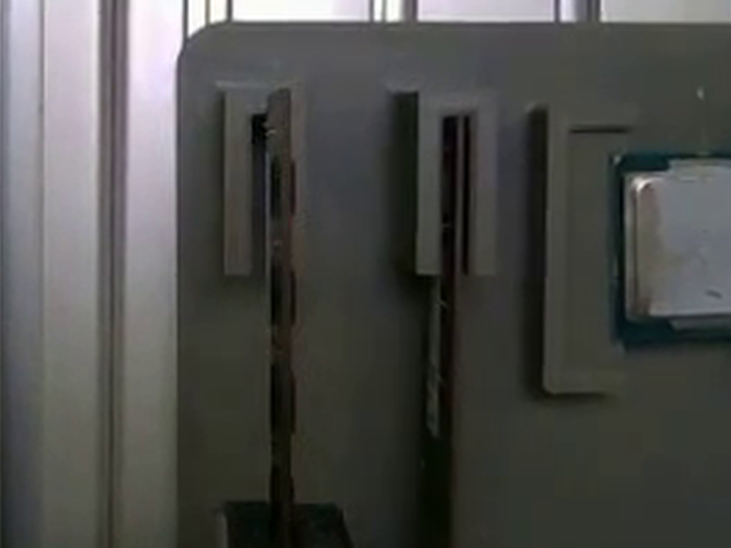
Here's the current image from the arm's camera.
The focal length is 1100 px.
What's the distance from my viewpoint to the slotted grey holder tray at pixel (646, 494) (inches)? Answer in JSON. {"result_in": 9.7}
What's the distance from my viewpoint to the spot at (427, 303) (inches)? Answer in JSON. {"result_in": 9.2}
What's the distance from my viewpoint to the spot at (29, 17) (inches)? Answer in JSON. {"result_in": 8.6}
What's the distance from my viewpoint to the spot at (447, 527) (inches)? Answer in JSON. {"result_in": 9.4}
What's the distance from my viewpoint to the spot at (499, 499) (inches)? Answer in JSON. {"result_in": 9.5}
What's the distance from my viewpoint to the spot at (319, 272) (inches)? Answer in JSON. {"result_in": 9.0}
